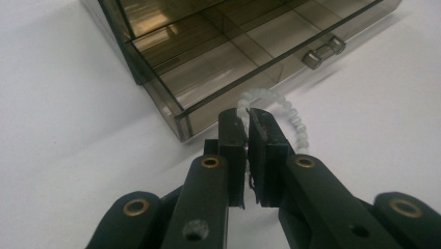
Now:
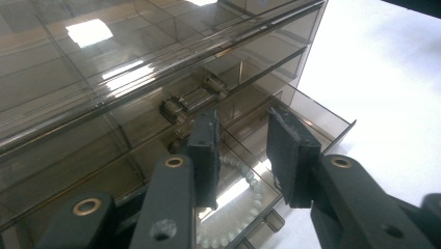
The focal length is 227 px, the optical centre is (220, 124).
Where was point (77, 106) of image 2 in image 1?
moved
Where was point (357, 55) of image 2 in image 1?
out of view
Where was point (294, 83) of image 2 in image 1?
out of view
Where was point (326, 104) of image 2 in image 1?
out of view
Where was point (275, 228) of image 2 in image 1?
[337, 50]
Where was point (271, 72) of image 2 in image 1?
out of view
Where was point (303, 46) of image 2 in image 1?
out of view
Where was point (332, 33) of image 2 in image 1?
out of view
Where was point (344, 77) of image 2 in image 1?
out of view
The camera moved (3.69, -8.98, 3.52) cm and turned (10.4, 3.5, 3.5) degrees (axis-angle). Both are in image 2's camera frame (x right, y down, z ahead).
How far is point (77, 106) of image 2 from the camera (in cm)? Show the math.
In image 1: it moved, so can't triangulate
Depth by eye ≈ 8.0 cm
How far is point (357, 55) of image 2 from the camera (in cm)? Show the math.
In image 1: out of view, so can't triangulate
Depth by eye ≈ 29.3 cm
